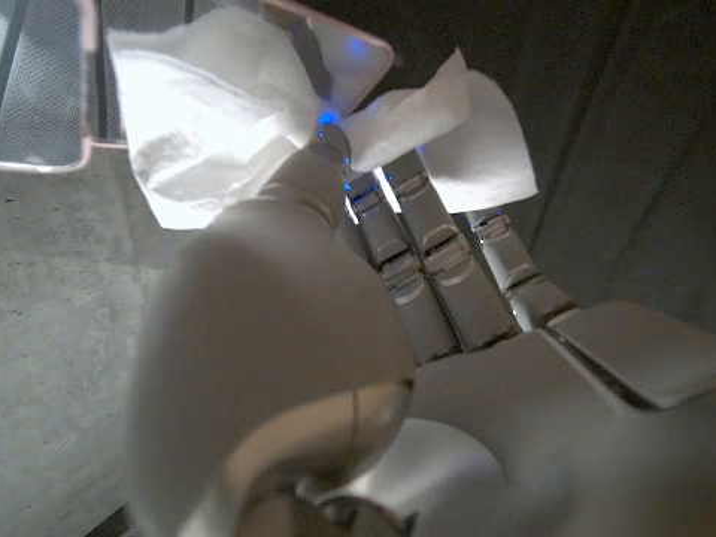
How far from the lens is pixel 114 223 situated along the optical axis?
32.59 inches

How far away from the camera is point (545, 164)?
0.415 m

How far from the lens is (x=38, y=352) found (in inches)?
31.64

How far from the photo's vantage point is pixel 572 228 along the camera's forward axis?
0.415 m

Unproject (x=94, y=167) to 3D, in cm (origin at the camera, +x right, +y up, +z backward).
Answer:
(-54.3, 19.2, -76.7)

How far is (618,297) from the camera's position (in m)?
0.402

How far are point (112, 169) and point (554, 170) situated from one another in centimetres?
87.3

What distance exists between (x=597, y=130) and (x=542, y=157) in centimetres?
6.5

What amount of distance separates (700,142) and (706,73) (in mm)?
60

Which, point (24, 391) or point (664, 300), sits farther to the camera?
point (24, 391)

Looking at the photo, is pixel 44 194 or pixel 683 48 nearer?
pixel 683 48

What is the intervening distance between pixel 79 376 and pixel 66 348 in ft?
0.276

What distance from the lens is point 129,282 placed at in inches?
35.44

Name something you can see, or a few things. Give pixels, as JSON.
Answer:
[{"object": "cloth", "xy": [208, 103]}, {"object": "pink-rimmed compact mirror", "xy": [14, 90]}]

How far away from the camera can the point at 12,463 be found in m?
0.835

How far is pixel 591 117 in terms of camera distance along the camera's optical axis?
0.369 meters

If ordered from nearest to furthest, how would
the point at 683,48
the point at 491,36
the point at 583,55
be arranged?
1. the point at 683,48
2. the point at 583,55
3. the point at 491,36

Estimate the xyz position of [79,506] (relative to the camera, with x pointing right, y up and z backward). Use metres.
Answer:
(-0.763, -0.609, -0.999)
